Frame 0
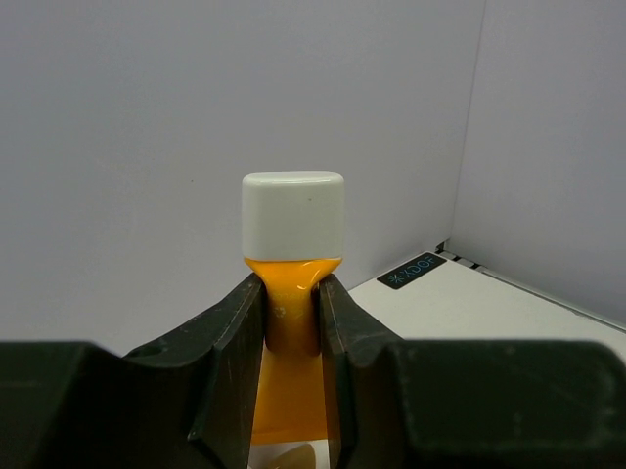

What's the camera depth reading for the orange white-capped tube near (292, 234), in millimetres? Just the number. 132
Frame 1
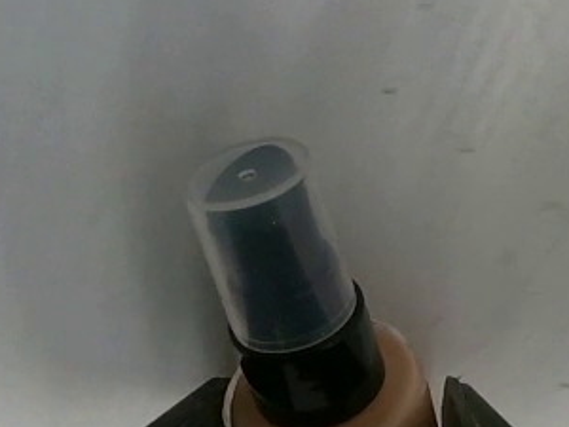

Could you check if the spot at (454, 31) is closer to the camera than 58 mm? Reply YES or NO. NO
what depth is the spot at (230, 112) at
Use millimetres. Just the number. 121
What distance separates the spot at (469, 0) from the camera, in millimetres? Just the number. 113
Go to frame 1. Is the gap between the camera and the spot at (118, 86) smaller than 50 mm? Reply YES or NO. NO
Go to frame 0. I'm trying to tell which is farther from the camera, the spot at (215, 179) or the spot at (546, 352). spot at (215, 179)
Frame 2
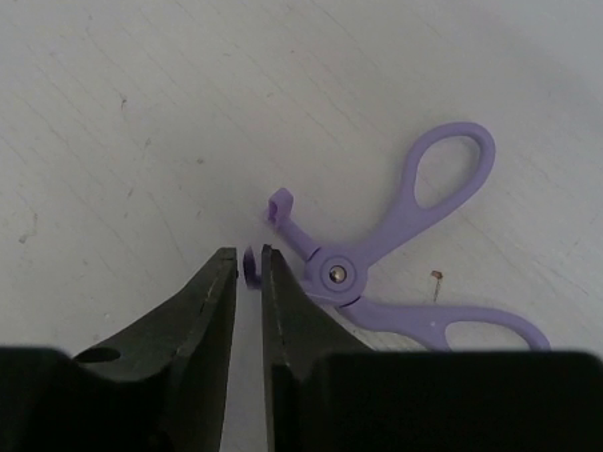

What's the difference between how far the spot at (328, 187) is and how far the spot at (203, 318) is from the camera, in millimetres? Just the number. 82
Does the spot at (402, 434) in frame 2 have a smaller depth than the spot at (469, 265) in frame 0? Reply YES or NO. YES
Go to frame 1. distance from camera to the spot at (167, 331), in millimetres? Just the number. 144
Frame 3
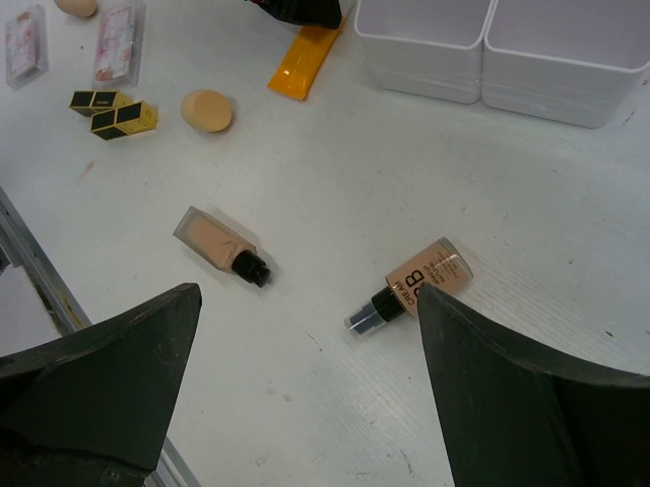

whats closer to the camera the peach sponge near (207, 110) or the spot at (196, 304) spot at (196, 304)
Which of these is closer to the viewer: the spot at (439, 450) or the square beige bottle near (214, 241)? spot at (439, 450)
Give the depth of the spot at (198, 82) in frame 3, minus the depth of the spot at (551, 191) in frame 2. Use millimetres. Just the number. 258
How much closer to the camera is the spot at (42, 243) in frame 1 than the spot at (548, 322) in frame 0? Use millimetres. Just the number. 274
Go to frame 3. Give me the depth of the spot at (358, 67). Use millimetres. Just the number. 369
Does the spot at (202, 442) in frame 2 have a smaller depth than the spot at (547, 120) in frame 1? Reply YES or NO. YES
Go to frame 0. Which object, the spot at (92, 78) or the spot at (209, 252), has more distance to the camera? spot at (209, 252)
